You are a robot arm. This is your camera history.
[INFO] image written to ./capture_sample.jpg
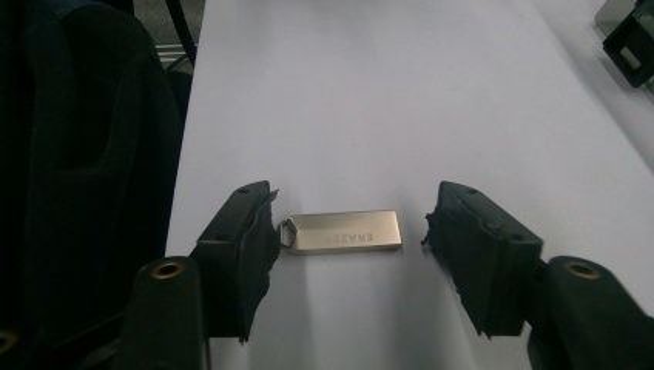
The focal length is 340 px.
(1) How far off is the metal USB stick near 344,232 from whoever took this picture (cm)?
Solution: ~10.8 centimeters
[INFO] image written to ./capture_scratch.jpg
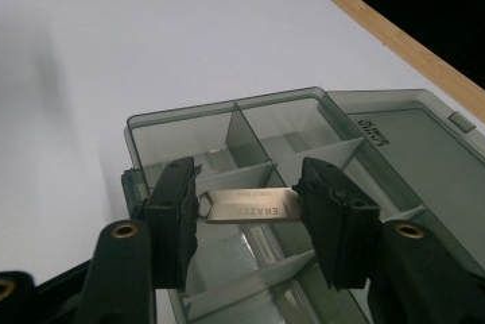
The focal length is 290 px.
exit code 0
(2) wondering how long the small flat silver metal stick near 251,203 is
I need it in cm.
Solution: ~2.8 centimeters
